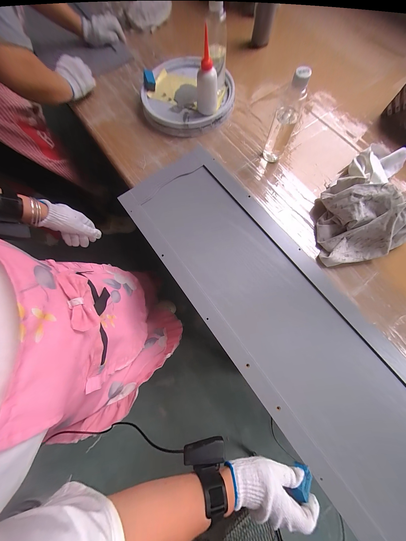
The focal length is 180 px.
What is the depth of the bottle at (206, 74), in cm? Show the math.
Endpoints: (205, 21), (205, 116)
True size ≈ 24.9 cm
Size in pixels = 116 − 21 = 95 px
Distance = focal length × true size / size in pixels = 180 × 24.9 / 95 = 47.2 cm
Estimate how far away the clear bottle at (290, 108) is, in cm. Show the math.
Endpoints: (304, 65), (271, 163)
True size ≈ 24.9 cm
Size in pixels = √((304 − 271)² + (163 − 65)²) = 103 px
Distance = focal length × true size / size in pixels = 180 × 24.9 / 103 = 43.5 cm
